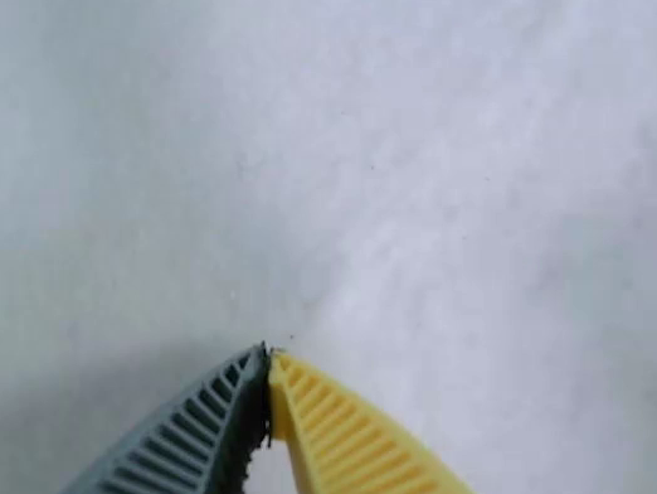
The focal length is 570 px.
Need depth of point (189, 71) from the camera.

158 millimetres

Need depth of point (646, 38) from the camera.

165 millimetres

Need depth of point (331, 402) from the camera.

106 millimetres

Need depth of point (633, 217) from the camera.

154 millimetres

Need depth of point (67, 37) from the camera.

159 millimetres

